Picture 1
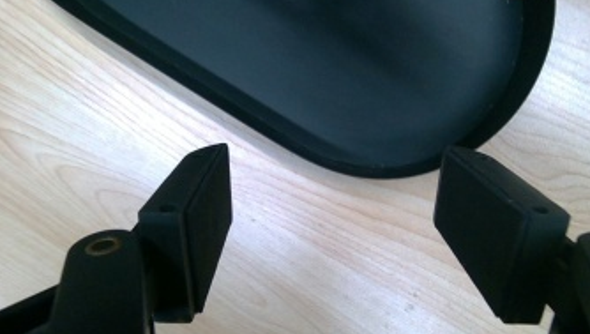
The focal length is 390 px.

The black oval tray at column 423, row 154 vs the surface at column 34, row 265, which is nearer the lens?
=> black oval tray at column 423, row 154
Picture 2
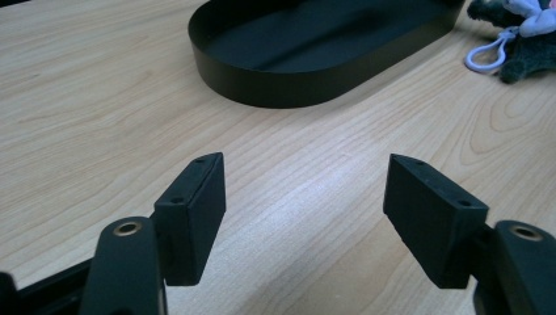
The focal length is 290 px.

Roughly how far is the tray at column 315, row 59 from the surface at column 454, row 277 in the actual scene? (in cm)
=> 21.1
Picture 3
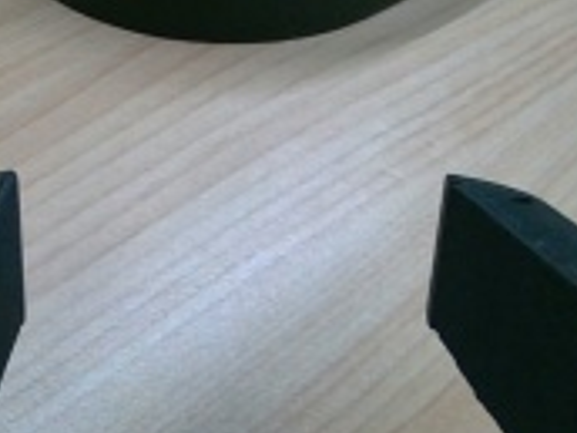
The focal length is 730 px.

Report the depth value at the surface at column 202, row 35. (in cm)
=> 19.7
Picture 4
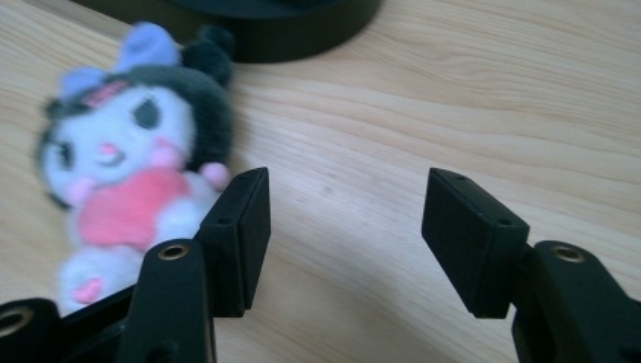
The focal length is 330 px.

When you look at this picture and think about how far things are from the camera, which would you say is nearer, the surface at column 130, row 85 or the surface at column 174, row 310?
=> surface at column 174, row 310
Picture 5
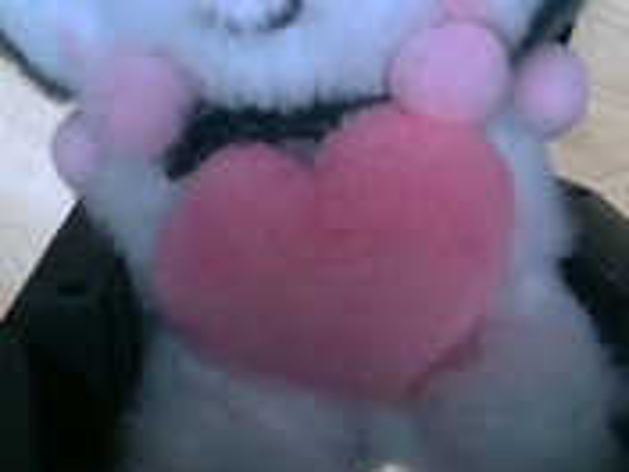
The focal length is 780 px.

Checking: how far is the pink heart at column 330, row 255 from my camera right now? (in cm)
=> 6.4
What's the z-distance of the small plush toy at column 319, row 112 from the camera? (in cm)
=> 6.5
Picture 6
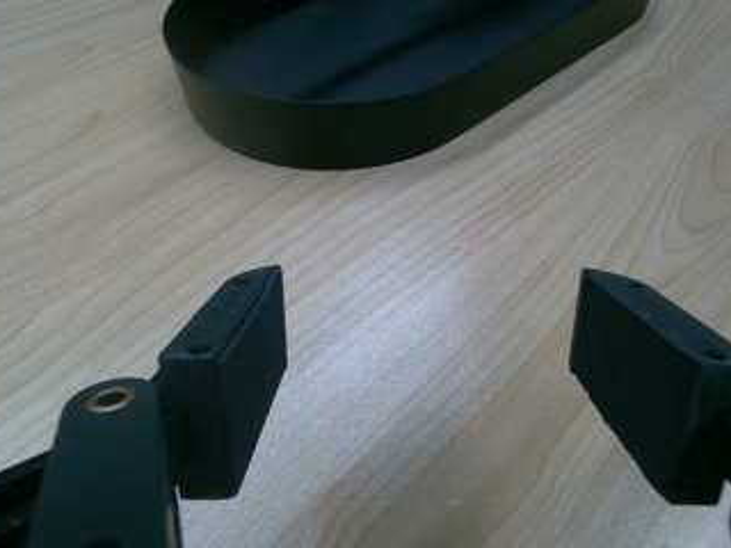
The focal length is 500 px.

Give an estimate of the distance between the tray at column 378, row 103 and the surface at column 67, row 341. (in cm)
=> 13.0
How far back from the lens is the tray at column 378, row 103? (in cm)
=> 18.2
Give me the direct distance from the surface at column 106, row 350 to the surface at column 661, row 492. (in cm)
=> 14.7
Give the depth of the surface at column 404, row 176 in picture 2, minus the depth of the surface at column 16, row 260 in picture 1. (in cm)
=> -16.6
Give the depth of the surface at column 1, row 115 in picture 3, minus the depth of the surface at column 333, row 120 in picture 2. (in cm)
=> -2.8
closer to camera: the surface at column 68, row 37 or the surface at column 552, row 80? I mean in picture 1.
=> surface at column 552, row 80
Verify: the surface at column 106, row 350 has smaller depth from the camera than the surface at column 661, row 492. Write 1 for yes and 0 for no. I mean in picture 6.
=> 0
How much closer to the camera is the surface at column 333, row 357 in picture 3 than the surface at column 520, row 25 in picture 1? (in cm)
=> 4.4
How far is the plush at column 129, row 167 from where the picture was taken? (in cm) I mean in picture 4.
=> 11.9
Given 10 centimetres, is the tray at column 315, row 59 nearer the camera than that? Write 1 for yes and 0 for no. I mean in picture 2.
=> 0
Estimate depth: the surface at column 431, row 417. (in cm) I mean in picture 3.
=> 14.4
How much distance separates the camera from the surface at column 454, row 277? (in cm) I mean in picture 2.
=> 7.1
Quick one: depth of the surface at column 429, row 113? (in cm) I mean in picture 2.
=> 20.5
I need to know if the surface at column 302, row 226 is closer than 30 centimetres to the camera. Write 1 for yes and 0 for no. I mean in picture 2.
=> 1
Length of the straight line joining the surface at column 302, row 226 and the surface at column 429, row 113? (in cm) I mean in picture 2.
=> 13.0
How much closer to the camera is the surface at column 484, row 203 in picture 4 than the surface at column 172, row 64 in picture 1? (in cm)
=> 14.2
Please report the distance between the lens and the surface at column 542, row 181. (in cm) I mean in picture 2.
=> 16.5
